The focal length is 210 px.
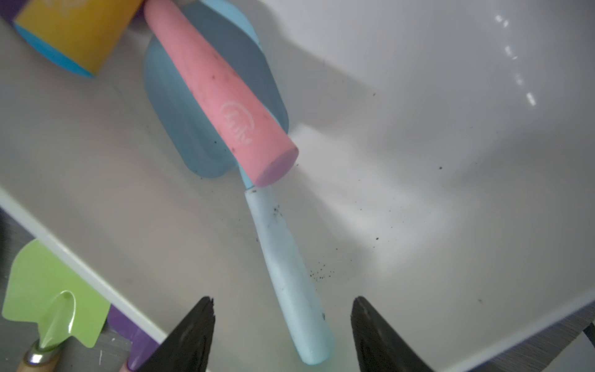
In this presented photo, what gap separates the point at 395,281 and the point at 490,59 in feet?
0.48

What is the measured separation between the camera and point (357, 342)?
8.9 centimetres

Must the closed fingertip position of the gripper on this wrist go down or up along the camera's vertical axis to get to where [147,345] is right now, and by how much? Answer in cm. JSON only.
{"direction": "down", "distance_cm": 7.1}

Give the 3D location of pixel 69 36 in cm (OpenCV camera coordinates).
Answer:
(-9.5, -6.2, 9.1)

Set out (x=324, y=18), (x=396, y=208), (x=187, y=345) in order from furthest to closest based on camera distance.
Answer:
(x=396, y=208)
(x=324, y=18)
(x=187, y=345)

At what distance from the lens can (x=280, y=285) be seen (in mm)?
122

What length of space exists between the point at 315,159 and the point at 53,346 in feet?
0.87

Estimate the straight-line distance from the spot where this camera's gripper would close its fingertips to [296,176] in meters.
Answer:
0.08

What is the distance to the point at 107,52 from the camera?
0.345 ft

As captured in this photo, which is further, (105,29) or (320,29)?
(320,29)

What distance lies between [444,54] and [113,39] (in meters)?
0.18

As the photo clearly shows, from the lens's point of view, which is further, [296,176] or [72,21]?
[296,176]

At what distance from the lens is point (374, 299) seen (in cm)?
15.1

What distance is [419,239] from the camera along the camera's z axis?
0.16 m

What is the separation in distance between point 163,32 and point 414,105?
0.15 meters

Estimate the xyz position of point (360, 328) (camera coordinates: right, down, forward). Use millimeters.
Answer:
(30, 54, 85)

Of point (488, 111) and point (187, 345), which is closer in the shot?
point (187, 345)

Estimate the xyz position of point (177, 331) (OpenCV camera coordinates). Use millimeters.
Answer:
(-38, 46, 72)

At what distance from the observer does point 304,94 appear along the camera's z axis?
13.3 cm

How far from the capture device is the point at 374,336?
7.3 cm

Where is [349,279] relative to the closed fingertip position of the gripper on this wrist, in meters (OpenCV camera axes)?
(0.048, 0.017, 0.068)

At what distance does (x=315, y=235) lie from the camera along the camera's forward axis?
158 millimetres

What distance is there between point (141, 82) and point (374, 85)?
0.15 m

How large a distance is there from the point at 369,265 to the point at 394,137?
90mm

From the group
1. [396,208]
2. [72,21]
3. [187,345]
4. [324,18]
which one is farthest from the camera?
[396,208]

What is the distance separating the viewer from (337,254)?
161mm

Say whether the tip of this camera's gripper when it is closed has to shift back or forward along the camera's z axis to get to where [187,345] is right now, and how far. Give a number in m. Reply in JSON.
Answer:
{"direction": "back", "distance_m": 0.027}
